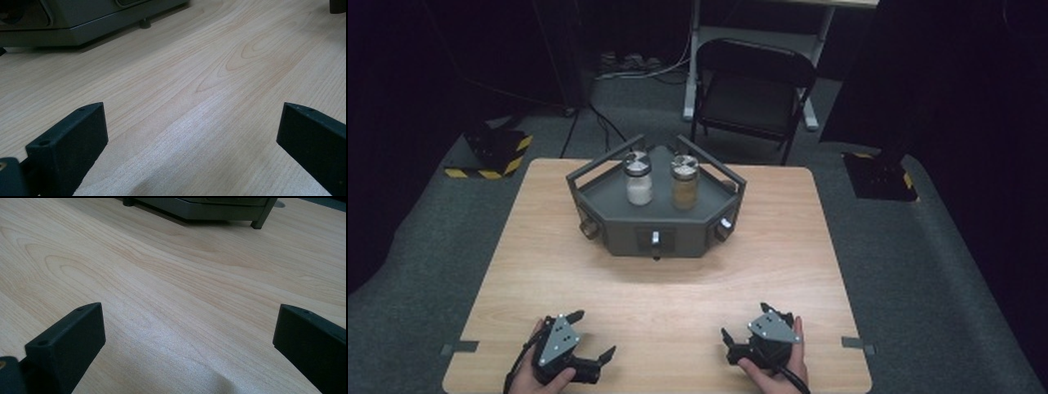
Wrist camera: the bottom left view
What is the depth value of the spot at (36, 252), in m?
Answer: 0.177 metres
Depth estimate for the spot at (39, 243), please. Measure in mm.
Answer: 187 millimetres
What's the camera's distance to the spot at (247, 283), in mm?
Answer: 167 millimetres
